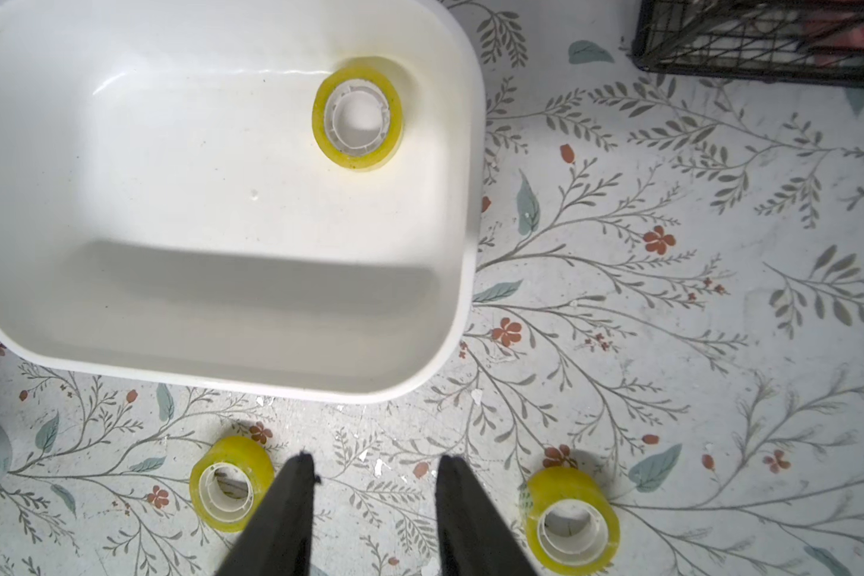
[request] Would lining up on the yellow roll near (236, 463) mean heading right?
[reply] nope
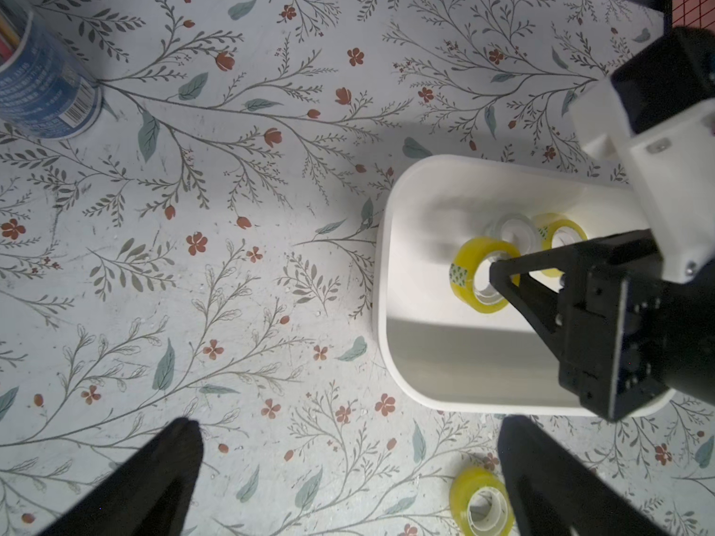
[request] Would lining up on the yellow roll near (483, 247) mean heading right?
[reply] yep
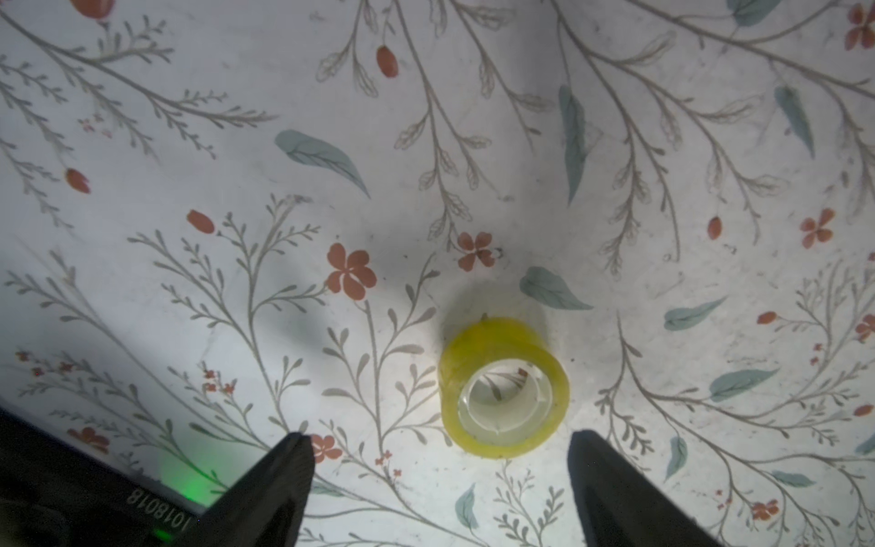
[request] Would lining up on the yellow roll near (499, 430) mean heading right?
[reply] yep
